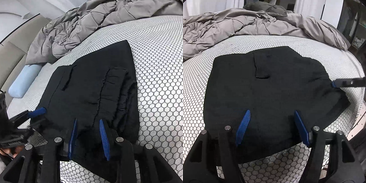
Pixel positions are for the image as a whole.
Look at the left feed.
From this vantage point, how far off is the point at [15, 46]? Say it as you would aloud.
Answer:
one hundred two centimetres
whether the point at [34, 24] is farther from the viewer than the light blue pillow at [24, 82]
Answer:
yes
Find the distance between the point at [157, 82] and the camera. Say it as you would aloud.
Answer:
fourteen centimetres
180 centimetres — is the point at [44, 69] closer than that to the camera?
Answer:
yes
